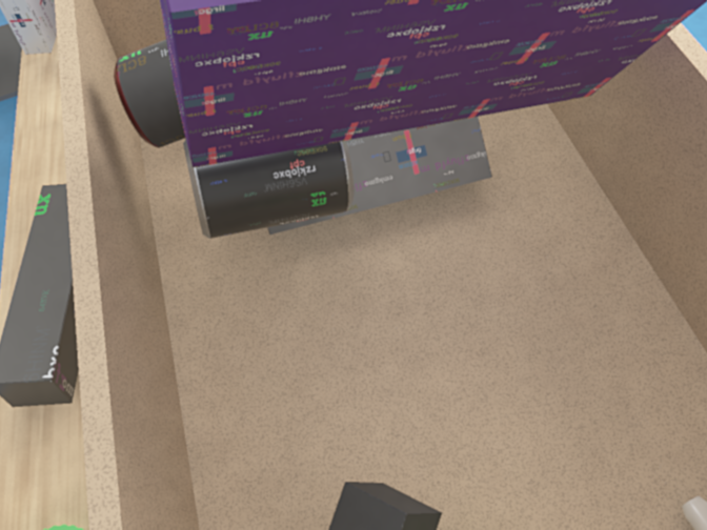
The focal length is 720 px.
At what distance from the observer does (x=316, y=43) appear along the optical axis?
1.059ft

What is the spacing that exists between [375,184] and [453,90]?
0.519 ft

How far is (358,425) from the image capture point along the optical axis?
50.4cm

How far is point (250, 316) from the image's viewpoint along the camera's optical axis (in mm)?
561

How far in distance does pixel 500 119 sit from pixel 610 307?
0.213m

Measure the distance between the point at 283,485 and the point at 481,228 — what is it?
25.8cm

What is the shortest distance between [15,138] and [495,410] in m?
0.515

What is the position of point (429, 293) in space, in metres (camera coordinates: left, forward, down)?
(-0.059, 0.562, 0.022)

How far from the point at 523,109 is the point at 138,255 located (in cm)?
37.3

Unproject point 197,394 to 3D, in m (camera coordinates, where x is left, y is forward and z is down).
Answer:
(0.113, 0.525, 0.094)

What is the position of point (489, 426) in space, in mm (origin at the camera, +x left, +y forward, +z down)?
(-94, 497, 111)

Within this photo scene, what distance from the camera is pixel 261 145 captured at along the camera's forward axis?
44.3cm

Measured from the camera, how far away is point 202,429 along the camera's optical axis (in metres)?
0.510

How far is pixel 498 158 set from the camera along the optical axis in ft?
2.091

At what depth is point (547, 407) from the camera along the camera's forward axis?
50.3cm

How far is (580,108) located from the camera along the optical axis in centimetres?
61.0

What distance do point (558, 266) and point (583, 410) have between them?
121 mm

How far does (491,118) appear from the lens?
26.22 inches
